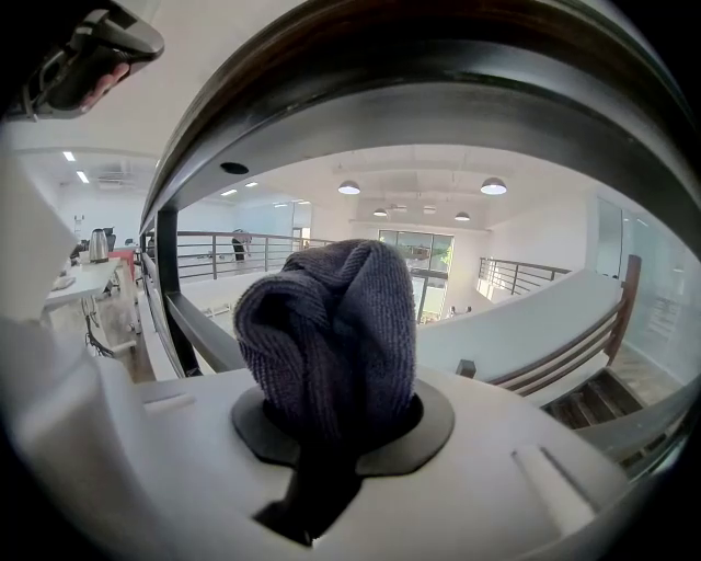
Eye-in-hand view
Query: Give the 3D distance separating the spot at x=463, y=345 and the spot at x=482, y=379. I need it in centimeters. Just the number.
Result: 39.6
Query: Let me know the depth of the spot at x=233, y=297. I need it in centimeters. Just the number.
Result: 229.0
Query: Which is farther from the spot the photo was taken from, the spot at x=427, y=350 or the spot at x=347, y=189?
Result: spot at x=347, y=189
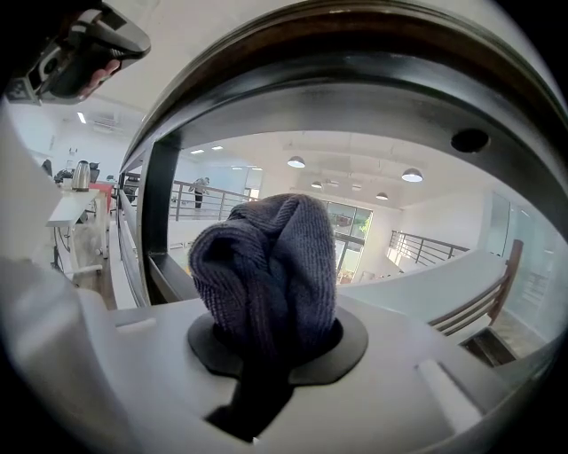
Query: Give the 3D distance separating the spot at x=387, y=293 and the spot at x=335, y=190. I need it in centimeters. Just the number.
Result: 460.1
Query: Let me know the depth of the spot at x=387, y=293. I need it in centimeters. Just the number.
Result: 90.9
